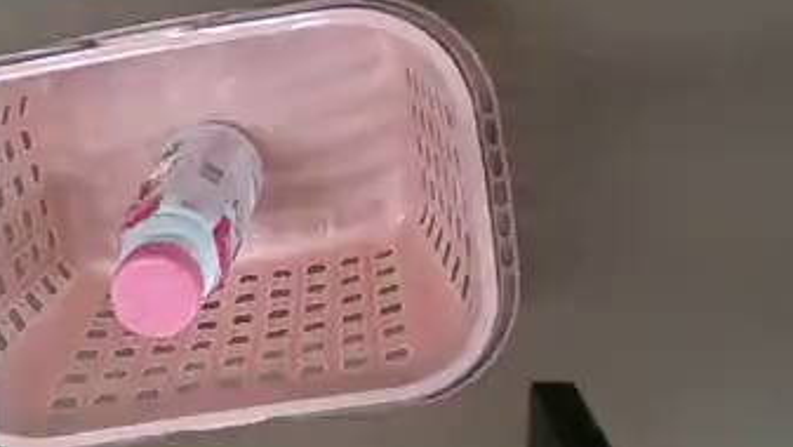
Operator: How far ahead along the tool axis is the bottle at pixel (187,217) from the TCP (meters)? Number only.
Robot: 0.265
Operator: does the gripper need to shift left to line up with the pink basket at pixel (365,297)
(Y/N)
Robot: N
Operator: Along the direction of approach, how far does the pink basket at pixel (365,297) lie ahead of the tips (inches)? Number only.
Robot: 14.4
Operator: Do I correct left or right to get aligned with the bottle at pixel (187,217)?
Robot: left
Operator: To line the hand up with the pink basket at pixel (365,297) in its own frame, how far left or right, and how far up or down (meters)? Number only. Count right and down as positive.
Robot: [0.032, 0.111]
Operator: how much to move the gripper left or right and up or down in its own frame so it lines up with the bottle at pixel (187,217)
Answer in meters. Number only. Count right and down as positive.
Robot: [-0.056, 0.038]
